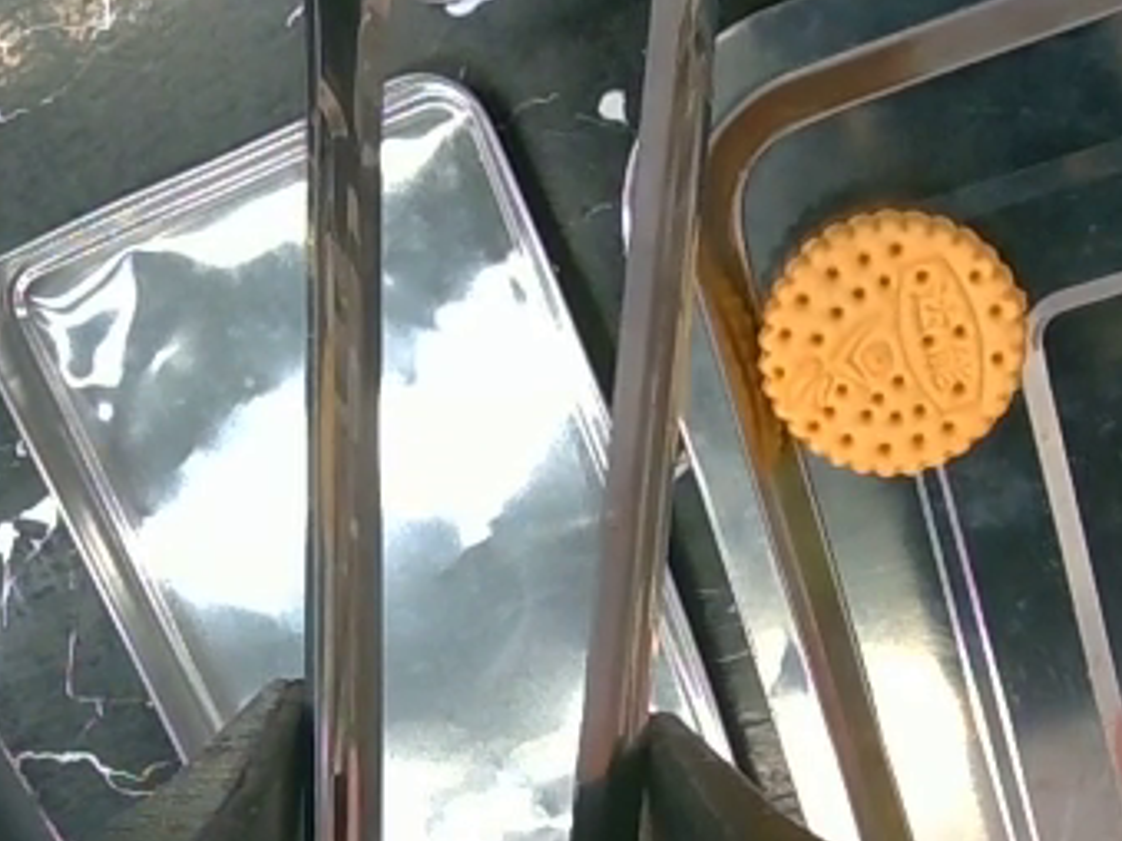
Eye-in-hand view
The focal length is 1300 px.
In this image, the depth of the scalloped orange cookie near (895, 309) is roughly 235 mm.
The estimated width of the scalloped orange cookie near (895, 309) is 46 mm.
